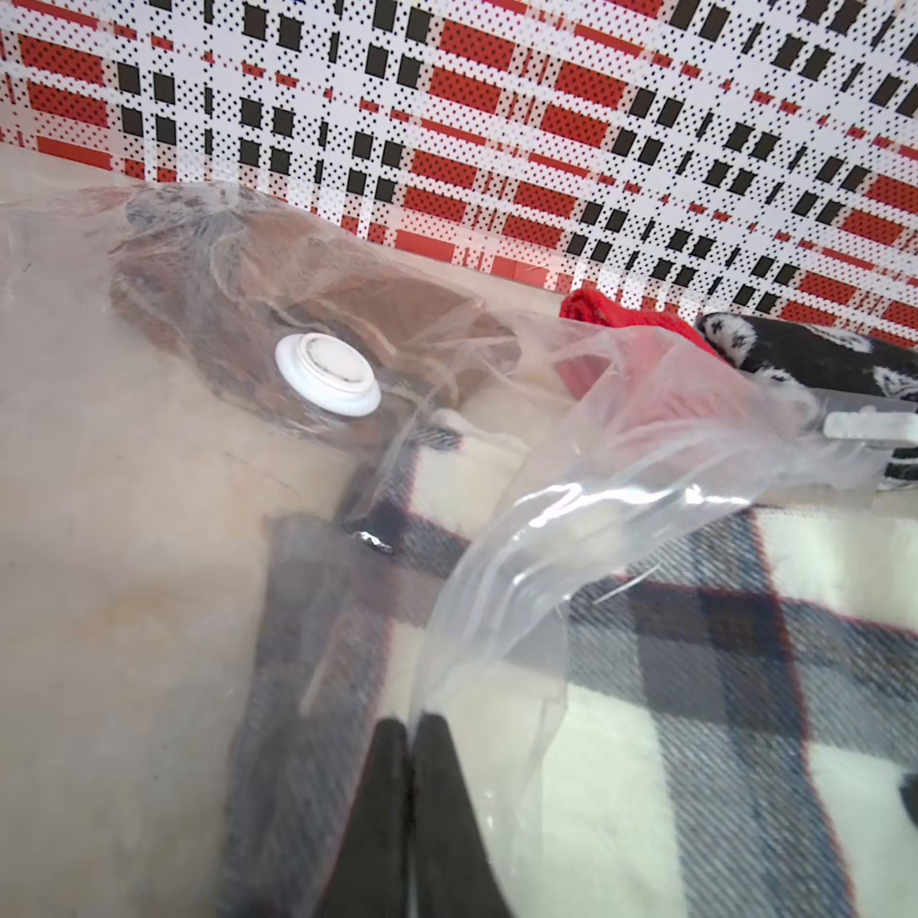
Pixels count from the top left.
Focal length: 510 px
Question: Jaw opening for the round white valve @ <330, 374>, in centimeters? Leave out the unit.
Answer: 3.8

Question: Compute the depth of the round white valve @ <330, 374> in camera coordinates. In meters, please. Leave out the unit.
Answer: 0.278

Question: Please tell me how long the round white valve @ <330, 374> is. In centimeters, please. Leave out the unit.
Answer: 6.7

